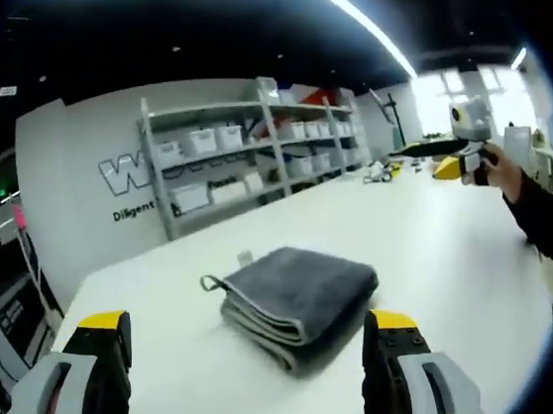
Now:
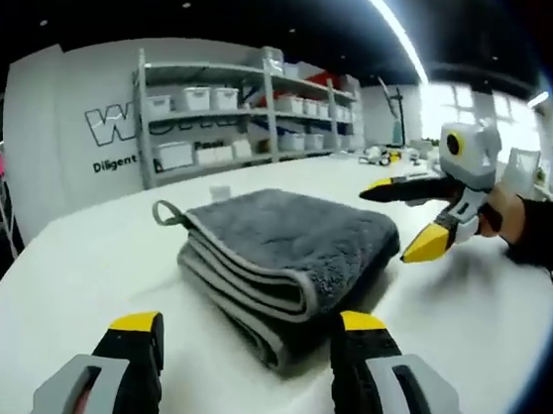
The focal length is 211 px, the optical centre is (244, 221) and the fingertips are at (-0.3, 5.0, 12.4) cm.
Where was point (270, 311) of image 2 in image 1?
[283, 340]
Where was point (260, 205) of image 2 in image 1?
[275, 265]
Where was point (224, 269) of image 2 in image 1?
[255, 317]
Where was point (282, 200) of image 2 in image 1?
[292, 259]
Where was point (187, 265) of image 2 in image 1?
[229, 315]
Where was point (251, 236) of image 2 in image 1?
[269, 291]
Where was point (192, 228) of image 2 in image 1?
[229, 290]
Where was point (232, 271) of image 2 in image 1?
[260, 318]
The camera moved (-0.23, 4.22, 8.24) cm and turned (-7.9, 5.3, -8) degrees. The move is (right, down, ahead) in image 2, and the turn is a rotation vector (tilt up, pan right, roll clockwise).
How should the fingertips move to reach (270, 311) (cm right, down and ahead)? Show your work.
In image 1: (283, 340)
Lens distortion: too large to triangulate
Depth ≈ 11.0 cm
Right of the camera ≈ 1.4 cm
Down from the camera ≈ 5.0 cm
From the fingertips = (right, down, depth) − fingertips = (1.4, 5.0, 11.0) − (-0.3, 5.0, 12.4) = (1.7, 0.0, -1.4) cm
Between the fingers? yes
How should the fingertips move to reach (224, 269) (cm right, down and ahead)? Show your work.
In image 1: (255, 317)
Lens distortion: too large to triangulate
Depth ≈ 14.4 cm
Right of the camera = (x − centre x) × depth / focal length = (224 − 244) × 14.4 / 211 = -1.4 cm
Down from the camera = (y − centre y) × depth / focal length = (269 − 221) × 14.4 / 211 = 3.3 cm
From the fingertips = (right, down, depth) − fingertips = (-1.4, 3.3, 14.4) − (-0.3, 5.0, 12.4) = (-1.1, -1.7, 2.0) cm
Between the fingers? no
